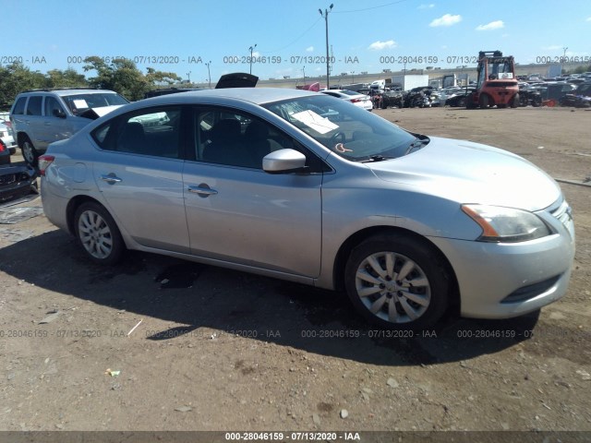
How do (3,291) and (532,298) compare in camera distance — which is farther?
(3,291)

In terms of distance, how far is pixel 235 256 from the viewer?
144 inches

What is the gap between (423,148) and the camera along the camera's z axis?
378 centimetres

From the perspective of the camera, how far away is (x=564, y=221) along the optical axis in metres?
2.98

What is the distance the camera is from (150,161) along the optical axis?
156 inches

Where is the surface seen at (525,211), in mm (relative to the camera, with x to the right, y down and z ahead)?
(1439, -61, 2783)

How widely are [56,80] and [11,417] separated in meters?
38.7

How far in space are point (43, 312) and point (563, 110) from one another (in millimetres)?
29355

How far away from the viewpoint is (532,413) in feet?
7.73

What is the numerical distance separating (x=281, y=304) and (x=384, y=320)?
0.91 m

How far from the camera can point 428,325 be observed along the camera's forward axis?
2.99 m

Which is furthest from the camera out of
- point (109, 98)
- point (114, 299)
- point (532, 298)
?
point (109, 98)

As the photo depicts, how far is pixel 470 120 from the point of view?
20.0 m

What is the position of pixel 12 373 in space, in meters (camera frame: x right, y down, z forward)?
(-1.91, 1.02, 3.01)

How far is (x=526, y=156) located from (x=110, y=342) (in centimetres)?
927

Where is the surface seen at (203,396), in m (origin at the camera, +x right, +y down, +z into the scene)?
(-0.55, 1.04, 2.64)

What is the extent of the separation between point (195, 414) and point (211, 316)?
1.09 m

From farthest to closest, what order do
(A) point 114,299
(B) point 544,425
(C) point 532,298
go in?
(A) point 114,299 > (C) point 532,298 > (B) point 544,425

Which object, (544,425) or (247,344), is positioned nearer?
(544,425)

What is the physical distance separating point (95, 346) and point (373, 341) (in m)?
2.00

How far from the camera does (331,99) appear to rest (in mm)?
4211

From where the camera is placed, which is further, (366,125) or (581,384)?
(366,125)

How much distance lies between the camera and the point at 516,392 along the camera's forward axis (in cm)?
251
